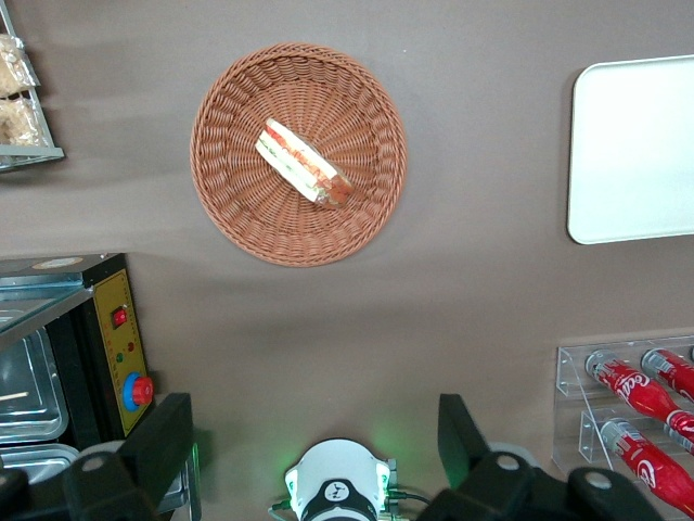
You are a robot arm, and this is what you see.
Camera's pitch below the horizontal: 76°
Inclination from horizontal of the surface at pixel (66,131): 0°
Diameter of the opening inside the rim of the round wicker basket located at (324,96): 28 cm
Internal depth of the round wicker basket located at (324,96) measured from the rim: 4 cm
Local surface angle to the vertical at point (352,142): 89°
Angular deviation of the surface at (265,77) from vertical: 34°
